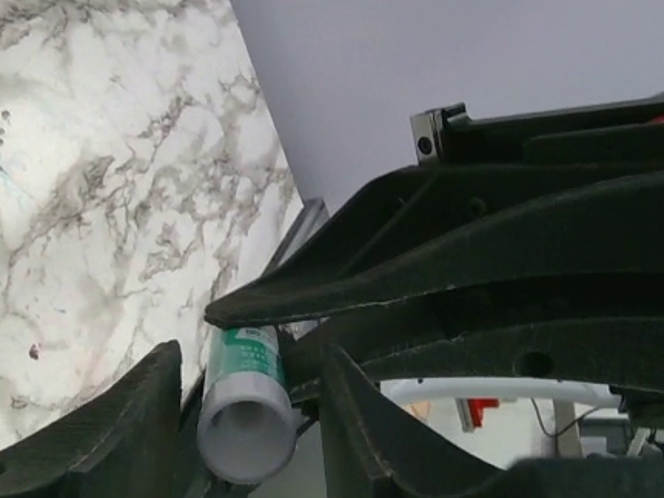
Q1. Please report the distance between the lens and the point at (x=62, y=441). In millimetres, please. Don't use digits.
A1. Eighty-two millimetres

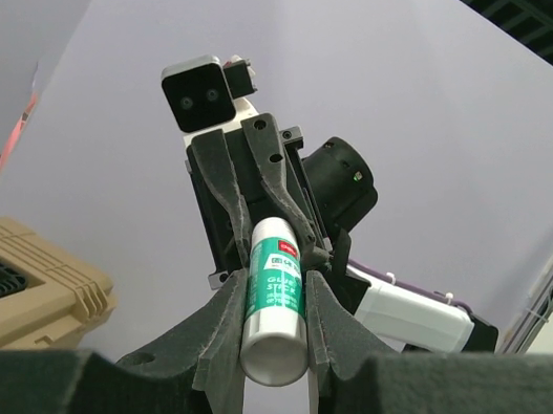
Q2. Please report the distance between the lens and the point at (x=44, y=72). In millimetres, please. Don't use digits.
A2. Seven hundred eighty-two millimetres

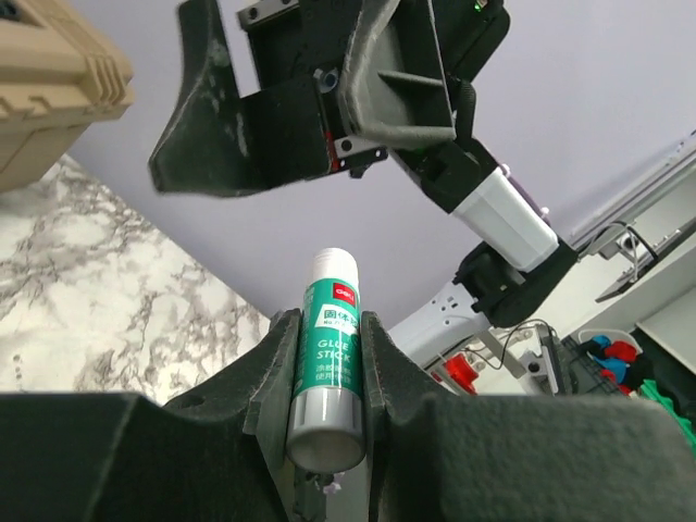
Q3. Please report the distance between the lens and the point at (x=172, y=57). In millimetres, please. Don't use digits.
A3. Six hundred fifty-five millimetres

